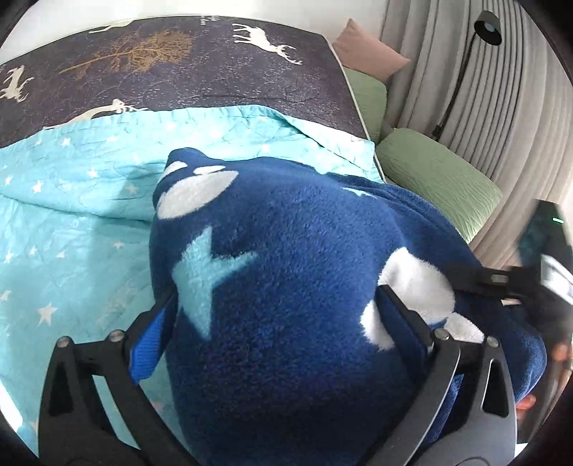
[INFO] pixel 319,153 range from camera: 520mm.
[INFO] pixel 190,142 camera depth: 373mm.
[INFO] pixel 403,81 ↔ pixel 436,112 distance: 223mm.
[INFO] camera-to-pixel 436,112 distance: 674mm.
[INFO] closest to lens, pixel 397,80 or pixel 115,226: Pixel 115,226.
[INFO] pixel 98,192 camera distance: 259mm.
